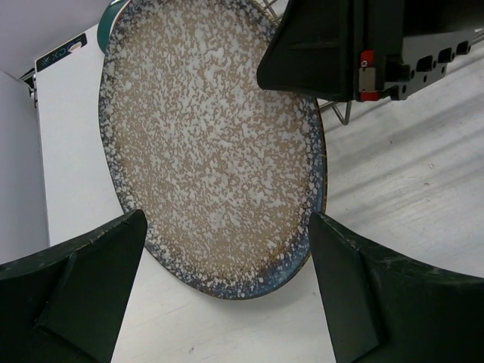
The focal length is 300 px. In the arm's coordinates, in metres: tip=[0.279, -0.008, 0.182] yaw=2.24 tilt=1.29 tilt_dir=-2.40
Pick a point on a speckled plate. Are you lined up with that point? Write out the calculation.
Speckled plate: at (219, 156)
Spot straight below the gripper: (264, 253)
Error right in the image ~ -0.029 m
Error up in the image ~ 0.076 m
Image right, in the arm's axes = (cos(yaw), sin(yaw)) = (cos(2.24), sin(2.24)) = (-0.620, 0.784)
Image up, in the arm's axes = (-sin(yaw), cos(yaw)) = (-0.784, -0.620)
Move = error right * image right + error up * image up = -0.029 * (-0.620, 0.784) + 0.076 * (-0.784, -0.620) = (-0.042, -0.070) m
New position = tip + move = (0.279, -0.008) + (-0.042, -0.070) = (0.237, -0.078) m
Distance to move = sqrt((-0.042)**2 + (-0.070)**2) = 0.082 m
Lined up (within 0.02 m)? 0.082 >= 0.02, so no
